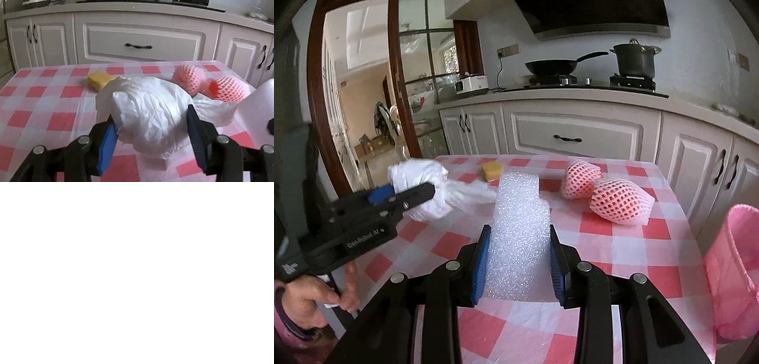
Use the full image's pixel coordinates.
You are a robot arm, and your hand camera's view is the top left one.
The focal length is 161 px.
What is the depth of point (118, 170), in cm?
20.3
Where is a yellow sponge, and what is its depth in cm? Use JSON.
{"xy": [99, 80], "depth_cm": 37.9}
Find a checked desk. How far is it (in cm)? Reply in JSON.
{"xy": [32, 120], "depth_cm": 26.1}
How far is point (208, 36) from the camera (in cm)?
70.3
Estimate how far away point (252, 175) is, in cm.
6.0
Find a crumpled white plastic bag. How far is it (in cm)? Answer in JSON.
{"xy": [147, 114], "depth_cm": 9.7}
